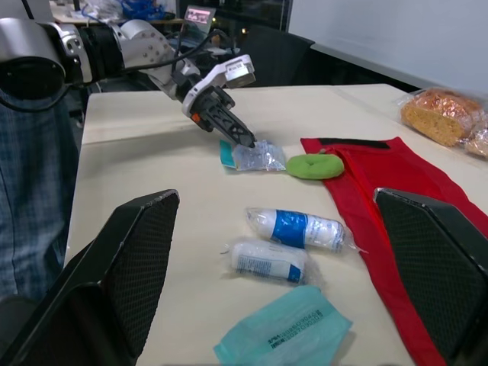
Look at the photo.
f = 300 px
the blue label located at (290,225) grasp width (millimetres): 29
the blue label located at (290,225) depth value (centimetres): 28.9
